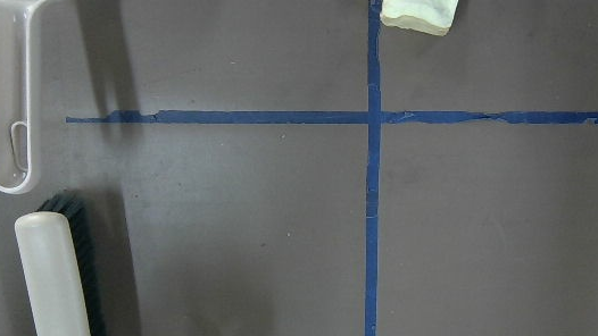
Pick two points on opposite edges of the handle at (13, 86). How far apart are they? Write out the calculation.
Actual size ≈ 12.9 cm
Edges: (13, 1), (13, 193)
Size in the image = 193 − 1 = 192 px
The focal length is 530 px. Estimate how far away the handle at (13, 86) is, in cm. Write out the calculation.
Distance = focal length × actual size / size in the image = 530 × 12.9 / 192 = 35.6 cm
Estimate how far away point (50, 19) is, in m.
0.414
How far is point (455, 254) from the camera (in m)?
0.457
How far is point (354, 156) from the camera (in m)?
0.438
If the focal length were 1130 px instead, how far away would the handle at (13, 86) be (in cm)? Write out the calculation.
Distance = focal length × actual size / size in the image = 1130 × 12.9 / 192 = 75.9 cm
